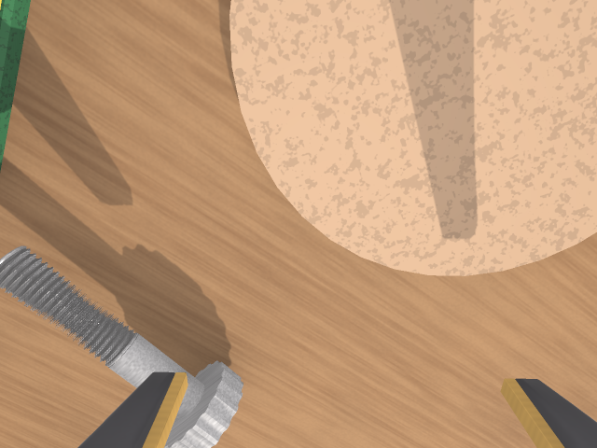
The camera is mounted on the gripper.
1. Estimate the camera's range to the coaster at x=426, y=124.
Approximately 3 in
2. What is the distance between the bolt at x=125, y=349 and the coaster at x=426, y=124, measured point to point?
Approximately 3 in
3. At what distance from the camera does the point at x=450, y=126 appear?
Approximately 3 in
